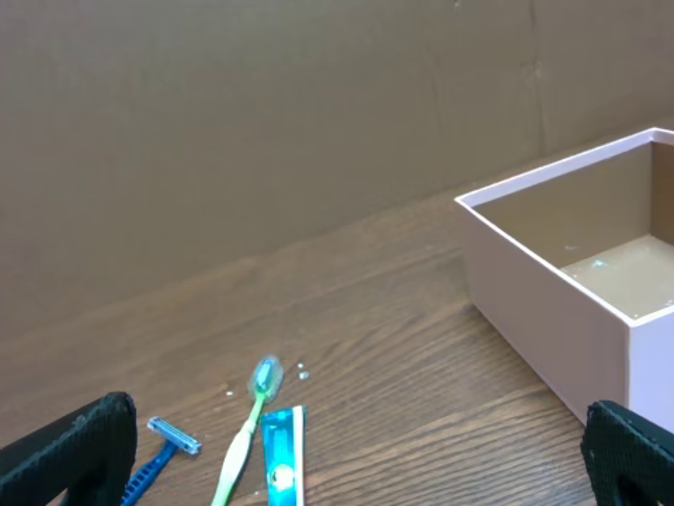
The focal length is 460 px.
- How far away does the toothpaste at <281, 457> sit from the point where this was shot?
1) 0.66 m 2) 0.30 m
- 2)
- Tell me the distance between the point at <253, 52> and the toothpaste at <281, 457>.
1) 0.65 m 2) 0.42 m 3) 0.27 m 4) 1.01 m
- 2)
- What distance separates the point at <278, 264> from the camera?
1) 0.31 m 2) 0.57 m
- 2)
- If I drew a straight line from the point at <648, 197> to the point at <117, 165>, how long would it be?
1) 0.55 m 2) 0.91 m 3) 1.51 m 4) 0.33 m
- 1)
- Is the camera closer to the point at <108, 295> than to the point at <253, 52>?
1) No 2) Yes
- 1)
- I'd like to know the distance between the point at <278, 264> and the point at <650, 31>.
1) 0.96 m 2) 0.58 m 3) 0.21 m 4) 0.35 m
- 2)
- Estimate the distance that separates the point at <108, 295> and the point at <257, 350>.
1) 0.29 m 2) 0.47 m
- 1)
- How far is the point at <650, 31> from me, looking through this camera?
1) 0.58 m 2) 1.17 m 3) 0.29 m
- 1)
